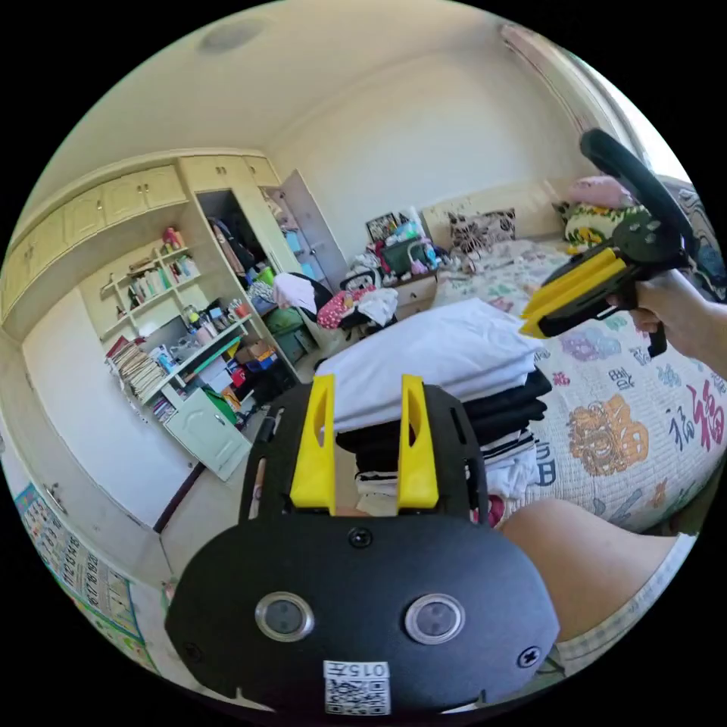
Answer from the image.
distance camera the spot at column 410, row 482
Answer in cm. 6.5 cm
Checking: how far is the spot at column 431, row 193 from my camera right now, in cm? 205.4 cm
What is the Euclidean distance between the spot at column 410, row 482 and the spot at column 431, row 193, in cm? 312.3 cm
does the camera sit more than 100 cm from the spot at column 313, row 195 yes
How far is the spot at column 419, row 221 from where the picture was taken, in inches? 90.3 in
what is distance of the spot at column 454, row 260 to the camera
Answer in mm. 1941 mm
